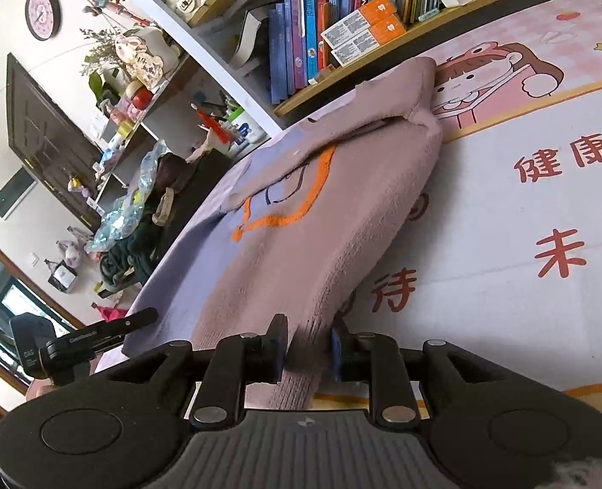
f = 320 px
> Tell me how far into the scene the point at (443, 112) sits, measured from the camera. (Unit: centimetres) Roughly is fine. Leave out the unit.
25
> Tell me how far into the scene the point at (168, 131) sits, measured from the camera. (Unit: centimetres) Roughly is fine. Leave out the unit.
94
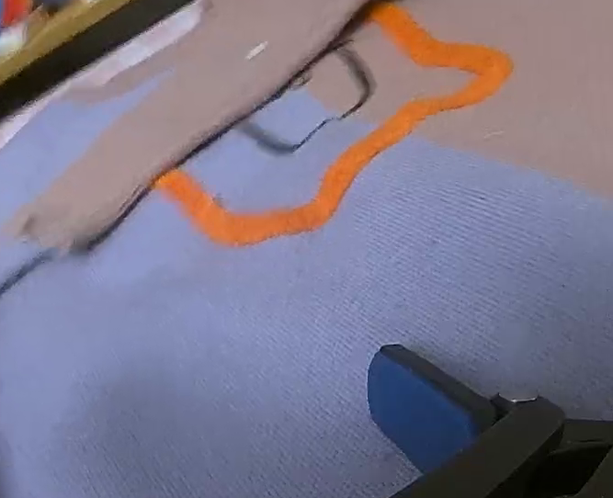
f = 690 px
> Tell me how far into the scene the point at (296, 119) sits, measured from the camera. (Unit: centimetres) Roughly is fine. Leave out the unit.
27
> Tell me how far into the scene the point at (419, 433) sits, measured from the camera. (Unit: centimetres) Roughly is fine. Leave out the unit.
13
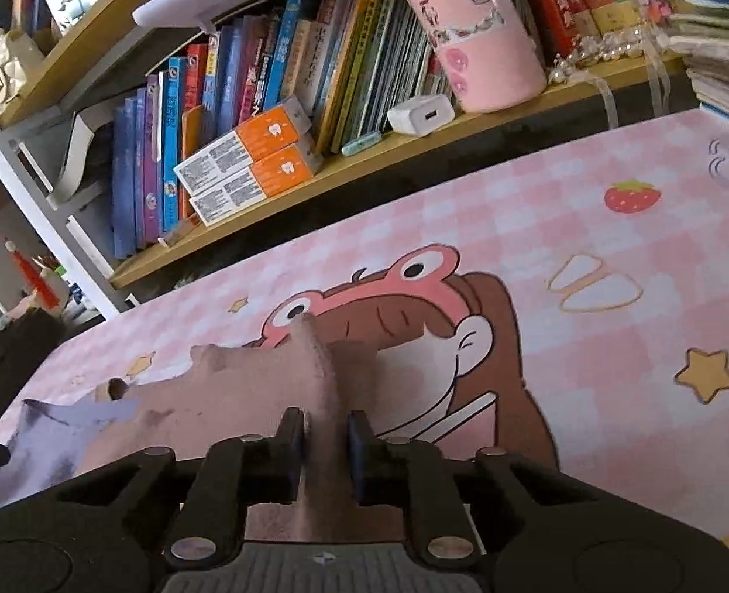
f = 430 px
> Tell me how far into the scene the point at (41, 67) sits, measured from the camera. (Unit: centimetres) Roughly is fine. Leave out the unit.
35
> Tell me how far into the scene the point at (272, 281) sits, measured from the camera. (Unit: centimetres) Roughly is fine. Leave out the unit.
36
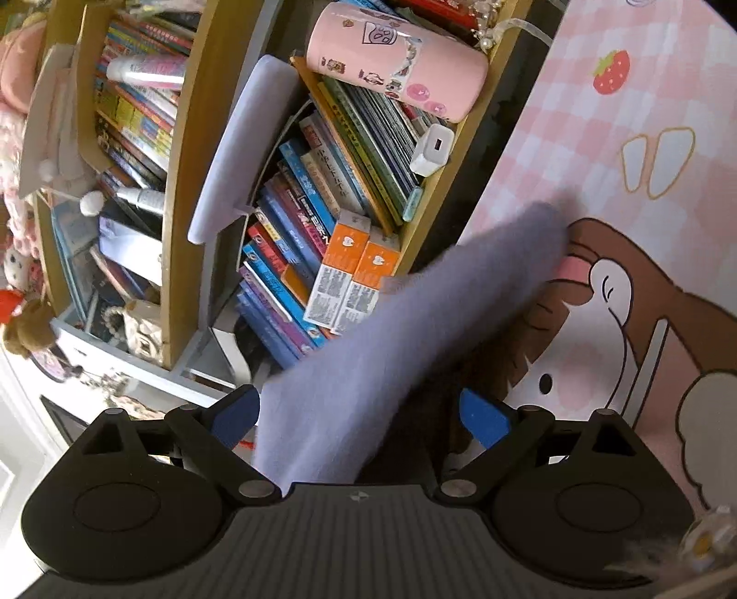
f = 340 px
> Tell me how far into the scene the point at (278, 292) sits, measured from the camera. (Unit: centimetres) Roughly is fine. Leave out the unit.
51
> Tell me how far into the scene the point at (359, 34) sits, measured from the camera. (Unit: centimetres) Roughly is fine. Leave out the unit.
24
